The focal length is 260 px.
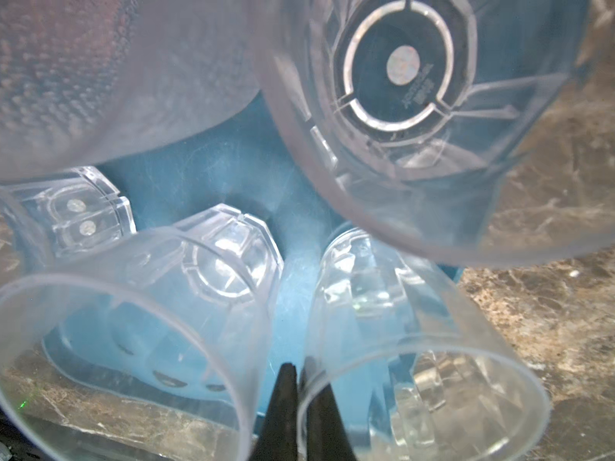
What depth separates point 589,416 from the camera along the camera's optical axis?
17.7 centimetres

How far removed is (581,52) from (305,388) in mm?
166

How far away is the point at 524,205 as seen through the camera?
0.437 ft

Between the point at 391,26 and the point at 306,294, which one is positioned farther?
the point at 306,294

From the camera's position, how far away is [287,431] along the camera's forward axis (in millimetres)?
63

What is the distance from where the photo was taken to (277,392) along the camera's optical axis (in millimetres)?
77

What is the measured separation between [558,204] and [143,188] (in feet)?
0.731

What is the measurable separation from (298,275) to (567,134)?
0.484 feet

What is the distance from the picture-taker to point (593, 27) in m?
0.107

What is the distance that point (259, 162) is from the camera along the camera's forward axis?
0.136m

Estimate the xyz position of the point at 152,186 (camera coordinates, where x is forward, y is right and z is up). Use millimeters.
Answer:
(148, -90, 24)

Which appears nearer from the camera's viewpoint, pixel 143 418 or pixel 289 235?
pixel 289 235

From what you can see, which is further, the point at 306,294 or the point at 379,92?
the point at 306,294

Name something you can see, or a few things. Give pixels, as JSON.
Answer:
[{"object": "faceted glass", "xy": [373, 279]}]

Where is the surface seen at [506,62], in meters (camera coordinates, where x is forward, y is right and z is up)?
(0.110, 0.084, 0.067)

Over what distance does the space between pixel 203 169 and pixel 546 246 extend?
0.186 metres

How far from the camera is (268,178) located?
139mm

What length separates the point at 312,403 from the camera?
0.072 meters
